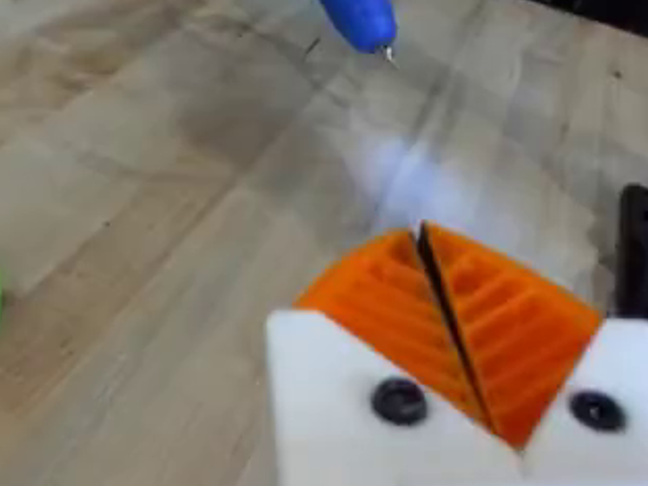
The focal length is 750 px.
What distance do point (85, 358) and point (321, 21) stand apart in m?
0.480

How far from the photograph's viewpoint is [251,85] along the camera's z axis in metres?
0.593

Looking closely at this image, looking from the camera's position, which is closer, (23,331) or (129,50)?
(23,331)

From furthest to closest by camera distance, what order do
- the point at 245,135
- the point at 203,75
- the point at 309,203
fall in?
the point at 203,75 > the point at 245,135 > the point at 309,203

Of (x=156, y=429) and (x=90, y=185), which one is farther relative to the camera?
(x=90, y=185)

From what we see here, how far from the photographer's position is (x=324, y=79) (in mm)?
633

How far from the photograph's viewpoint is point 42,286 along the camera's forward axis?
1.219ft

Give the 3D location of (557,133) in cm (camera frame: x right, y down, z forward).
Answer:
(19.4, -9.2, 65.6)

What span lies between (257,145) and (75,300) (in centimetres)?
20.0

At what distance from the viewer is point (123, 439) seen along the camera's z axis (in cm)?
31.8

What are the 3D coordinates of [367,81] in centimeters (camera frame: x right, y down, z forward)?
(3.6, -13.8, 64.9)

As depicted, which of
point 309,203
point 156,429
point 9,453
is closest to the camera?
point 9,453

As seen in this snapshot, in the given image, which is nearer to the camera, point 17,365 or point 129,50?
point 17,365

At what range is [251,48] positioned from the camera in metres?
0.647

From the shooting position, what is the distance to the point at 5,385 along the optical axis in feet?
1.052

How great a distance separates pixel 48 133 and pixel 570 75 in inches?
20.32

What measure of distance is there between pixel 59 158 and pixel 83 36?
6.99 inches

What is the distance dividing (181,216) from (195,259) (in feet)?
0.127

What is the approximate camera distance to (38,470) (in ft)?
0.971

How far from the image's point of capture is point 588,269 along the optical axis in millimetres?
509

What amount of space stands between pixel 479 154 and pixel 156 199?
26.6cm

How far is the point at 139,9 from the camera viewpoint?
65.4cm

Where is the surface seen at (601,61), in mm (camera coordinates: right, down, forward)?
(286, -191, 819)
